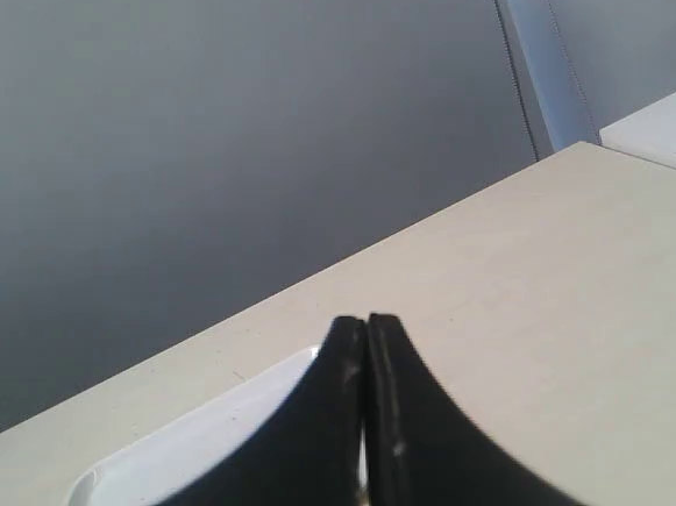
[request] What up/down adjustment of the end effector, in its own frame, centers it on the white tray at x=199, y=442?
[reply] 29.9 centimeters down
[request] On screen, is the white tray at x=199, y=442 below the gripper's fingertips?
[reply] yes
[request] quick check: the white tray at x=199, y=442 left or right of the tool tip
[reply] left
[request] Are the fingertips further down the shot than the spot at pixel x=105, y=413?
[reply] no
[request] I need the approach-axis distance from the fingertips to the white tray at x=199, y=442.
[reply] 29.9 centimeters
